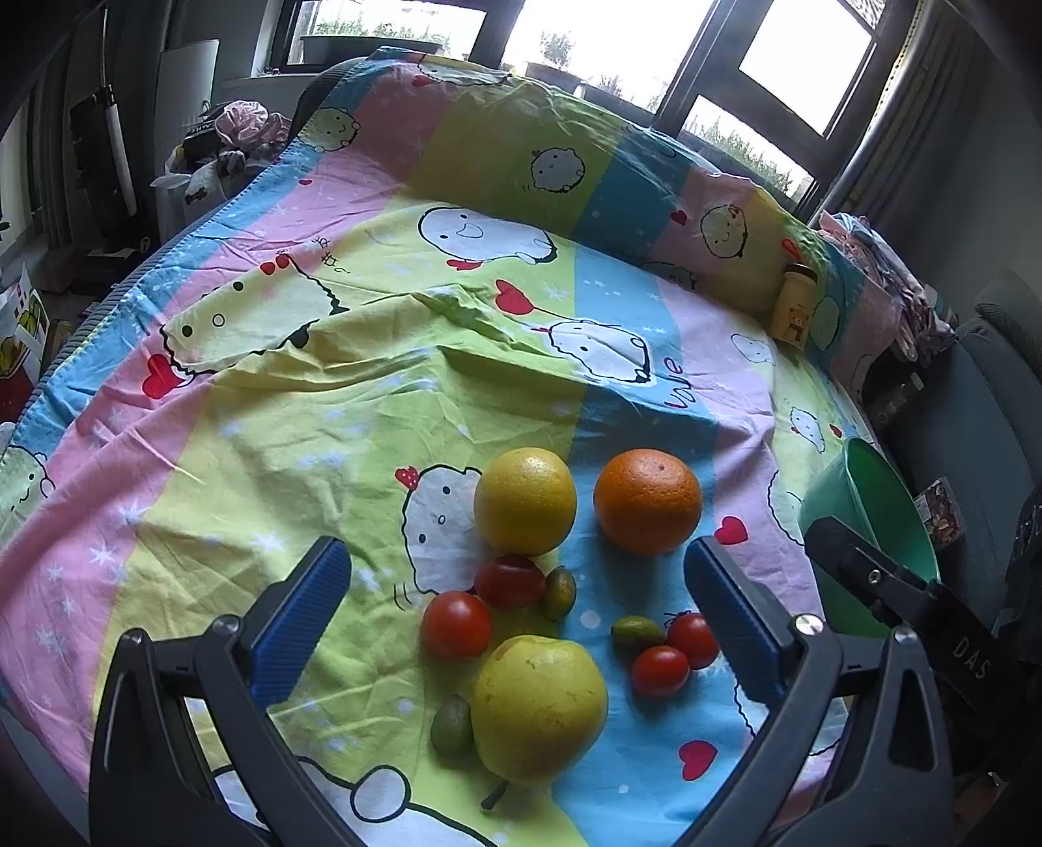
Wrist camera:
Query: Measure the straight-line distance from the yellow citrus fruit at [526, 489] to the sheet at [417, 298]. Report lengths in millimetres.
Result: 179
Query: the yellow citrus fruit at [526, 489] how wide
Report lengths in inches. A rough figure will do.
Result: 2
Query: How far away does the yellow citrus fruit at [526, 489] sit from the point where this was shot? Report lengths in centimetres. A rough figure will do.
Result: 18
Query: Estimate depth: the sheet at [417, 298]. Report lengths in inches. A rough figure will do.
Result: 11
